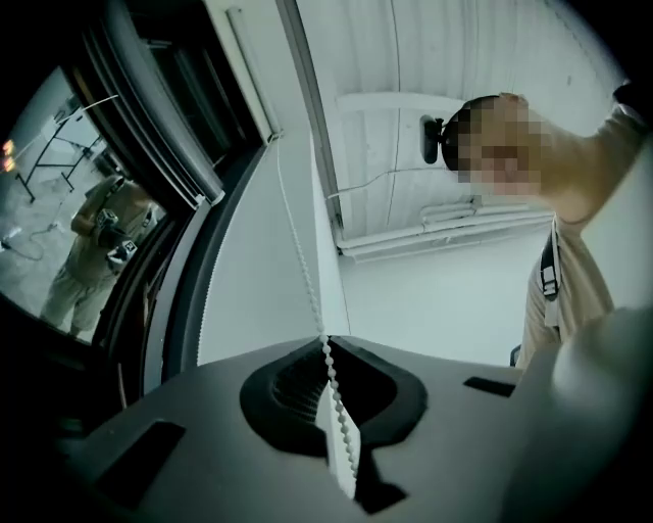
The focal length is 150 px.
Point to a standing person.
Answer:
(103, 225)

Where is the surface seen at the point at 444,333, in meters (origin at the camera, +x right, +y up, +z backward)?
(1.313, -0.810, -1.387)

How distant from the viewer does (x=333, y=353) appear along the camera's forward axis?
0.315ft

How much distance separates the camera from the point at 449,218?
1.60 metres

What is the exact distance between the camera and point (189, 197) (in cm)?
28.0

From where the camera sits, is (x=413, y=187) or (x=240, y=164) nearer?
(x=240, y=164)

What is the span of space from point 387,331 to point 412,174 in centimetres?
168.1

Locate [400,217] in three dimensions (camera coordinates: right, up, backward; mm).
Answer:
(961, 574, -1861)

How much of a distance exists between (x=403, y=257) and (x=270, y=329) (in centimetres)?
207.3

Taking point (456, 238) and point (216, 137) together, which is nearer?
point (216, 137)

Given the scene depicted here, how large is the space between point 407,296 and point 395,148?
1566 millimetres

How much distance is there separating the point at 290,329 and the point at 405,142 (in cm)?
162.3

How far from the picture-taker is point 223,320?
0.758 feet

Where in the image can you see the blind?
(163, 123)

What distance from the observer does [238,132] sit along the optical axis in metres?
0.65

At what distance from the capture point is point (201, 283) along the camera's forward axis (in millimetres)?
256

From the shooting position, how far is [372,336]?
4.975ft

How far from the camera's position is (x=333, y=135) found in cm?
88.6
